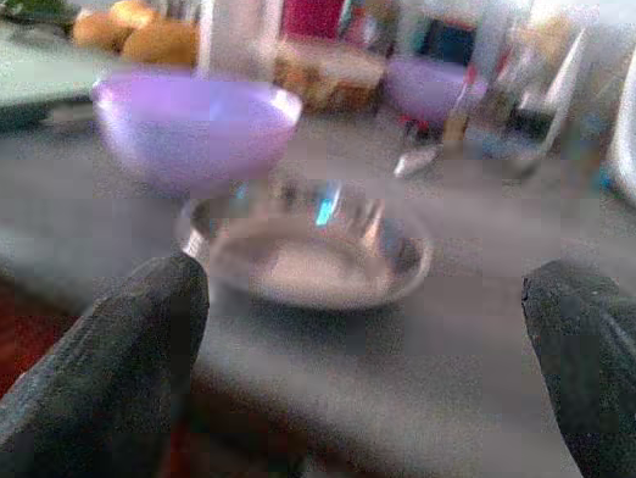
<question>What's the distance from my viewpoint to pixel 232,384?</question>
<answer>0.208 m</answer>
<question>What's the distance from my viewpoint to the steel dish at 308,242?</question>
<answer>0.286 m</answer>
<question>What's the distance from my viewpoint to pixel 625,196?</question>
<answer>0.532 m</answer>
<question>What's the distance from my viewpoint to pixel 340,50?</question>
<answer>0.637 m</answer>
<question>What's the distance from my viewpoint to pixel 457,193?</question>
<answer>0.450 m</answer>
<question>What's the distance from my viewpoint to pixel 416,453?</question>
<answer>0.188 m</answer>
